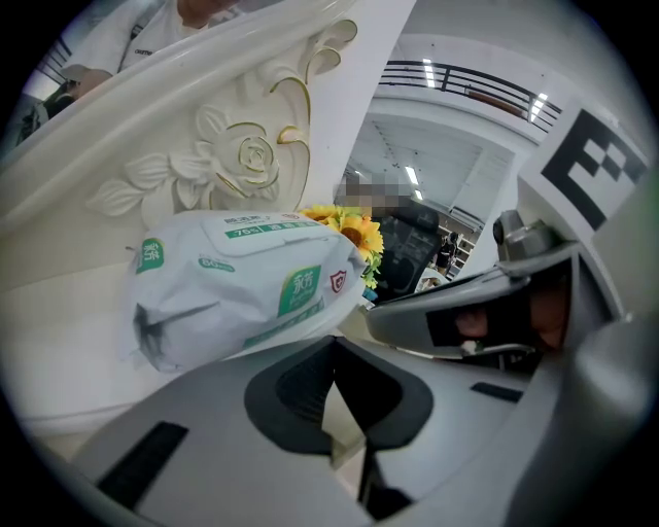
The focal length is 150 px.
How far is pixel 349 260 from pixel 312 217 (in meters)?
0.143

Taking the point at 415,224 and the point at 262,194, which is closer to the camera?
the point at 262,194

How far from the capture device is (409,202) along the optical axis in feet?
3.502

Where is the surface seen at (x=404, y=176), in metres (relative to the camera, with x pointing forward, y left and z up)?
(3.666, -1.943, 2.346)

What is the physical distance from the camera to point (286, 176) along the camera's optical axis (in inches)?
6.56

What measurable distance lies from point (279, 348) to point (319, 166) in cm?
27.8

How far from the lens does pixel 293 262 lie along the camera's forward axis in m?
0.085

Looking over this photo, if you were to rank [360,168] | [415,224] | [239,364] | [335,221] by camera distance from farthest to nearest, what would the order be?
[360,168], [415,224], [335,221], [239,364]

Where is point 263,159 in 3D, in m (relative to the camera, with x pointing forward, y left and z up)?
(0.119, 0.063, 0.095)

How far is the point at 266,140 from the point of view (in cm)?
11.4

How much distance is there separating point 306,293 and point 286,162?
0.155 m

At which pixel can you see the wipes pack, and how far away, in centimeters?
(248, 279), 6.3 centimeters

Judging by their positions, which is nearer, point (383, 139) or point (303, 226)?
point (303, 226)

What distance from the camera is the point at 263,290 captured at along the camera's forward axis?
0.064 meters

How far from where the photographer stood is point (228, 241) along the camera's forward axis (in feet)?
0.253

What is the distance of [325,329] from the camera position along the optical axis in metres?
0.120

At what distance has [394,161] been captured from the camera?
3.364 meters
